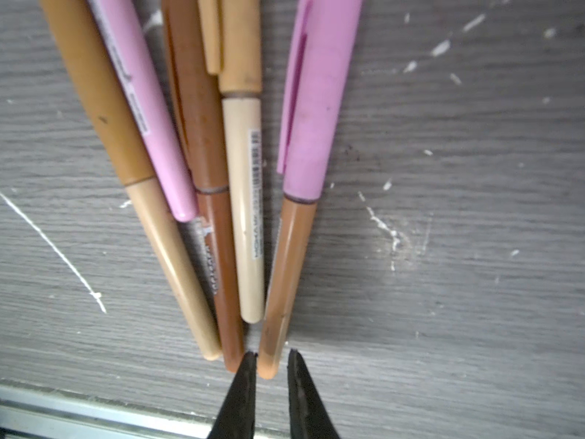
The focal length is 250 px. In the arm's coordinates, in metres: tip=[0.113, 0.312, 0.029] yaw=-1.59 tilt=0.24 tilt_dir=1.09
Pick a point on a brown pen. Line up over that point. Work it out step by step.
Brown pen: at (192, 85)
Where the gripper would land: (276, 346)
Gap right in the picture ~ -0.026 m
Gap up in the picture ~ 0.091 m
Picture right, in the arm's axes = (cos(yaw), sin(yaw)) = (cos(-1.59), sin(-1.59)) = (-0.019, -1.000)
Picture up, in the arm's axes = (-sin(yaw), cos(yaw)) = (1.000, -0.019)
Move = gap right * picture right + gap up * picture up = -0.026 * (-0.019, -1.000) + 0.091 * (1.000, -0.019) = (0.091, 0.024) m
Goal = tip + move = (0.113, 0.312) + (0.091, 0.024) = (0.204, 0.336) m
Distance to move = sqrt(0.091**2 + 0.024**2) = 0.094 m
Lined up before the move (within 0.02 m)? 0.094 >= 0.02, so no
